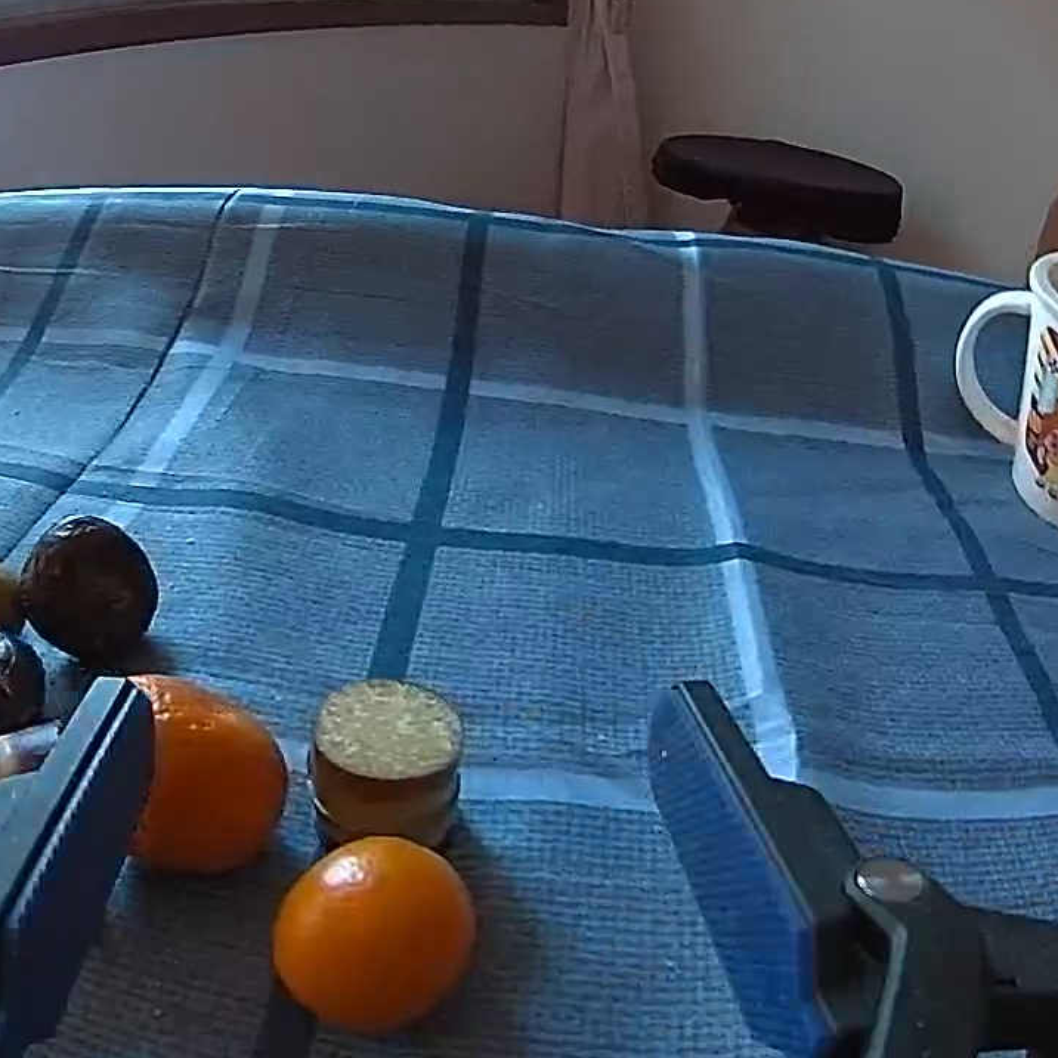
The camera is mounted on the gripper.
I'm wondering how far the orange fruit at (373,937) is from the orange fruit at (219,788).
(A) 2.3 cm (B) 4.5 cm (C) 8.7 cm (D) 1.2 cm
(B) 4.5 cm
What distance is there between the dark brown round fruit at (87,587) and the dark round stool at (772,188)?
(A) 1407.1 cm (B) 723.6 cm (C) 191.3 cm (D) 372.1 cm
(C) 191.3 cm
